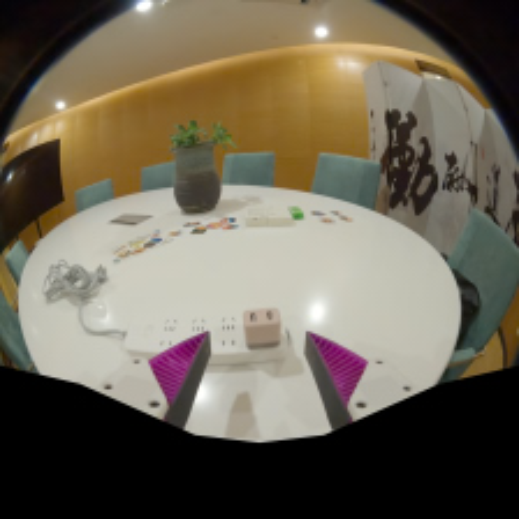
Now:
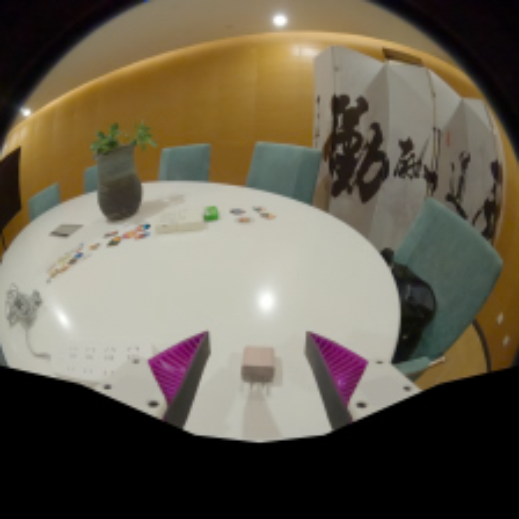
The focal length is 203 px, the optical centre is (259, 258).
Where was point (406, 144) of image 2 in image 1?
[451, 158]
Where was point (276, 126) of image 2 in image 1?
[332, 138]
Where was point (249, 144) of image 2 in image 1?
[306, 156]
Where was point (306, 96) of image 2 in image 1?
[358, 109]
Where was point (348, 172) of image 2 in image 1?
[404, 185]
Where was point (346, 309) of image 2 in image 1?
[424, 293]
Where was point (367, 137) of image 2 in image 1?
[418, 151]
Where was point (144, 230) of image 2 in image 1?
[231, 222]
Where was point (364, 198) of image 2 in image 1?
[418, 210]
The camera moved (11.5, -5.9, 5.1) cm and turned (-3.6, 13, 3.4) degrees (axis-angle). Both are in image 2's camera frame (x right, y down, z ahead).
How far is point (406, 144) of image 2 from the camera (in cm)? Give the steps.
Match in image 1: (451, 158)
Lens distortion: too large to triangulate
Estimated depth ≈ 85.8 cm
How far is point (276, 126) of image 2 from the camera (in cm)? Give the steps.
Match in image 1: (332, 138)
Lens distortion: too large to triangulate
Estimated depth ≈ 199.6 cm
